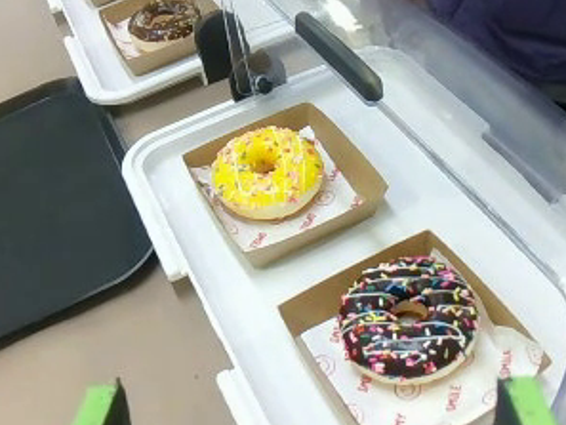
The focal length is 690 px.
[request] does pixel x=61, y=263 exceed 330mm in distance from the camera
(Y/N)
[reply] Y
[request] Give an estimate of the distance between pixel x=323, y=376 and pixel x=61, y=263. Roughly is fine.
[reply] Around 286mm
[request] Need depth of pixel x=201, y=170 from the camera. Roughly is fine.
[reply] Around 632mm
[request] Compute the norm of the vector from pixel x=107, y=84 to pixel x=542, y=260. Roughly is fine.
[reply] Around 560mm
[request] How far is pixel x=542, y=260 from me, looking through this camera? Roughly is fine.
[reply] Around 444mm
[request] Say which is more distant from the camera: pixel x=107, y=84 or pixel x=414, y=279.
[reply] Pixel x=107, y=84
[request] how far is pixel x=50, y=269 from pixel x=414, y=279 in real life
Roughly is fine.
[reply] Around 334mm
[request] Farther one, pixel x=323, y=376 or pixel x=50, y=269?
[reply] Pixel x=50, y=269
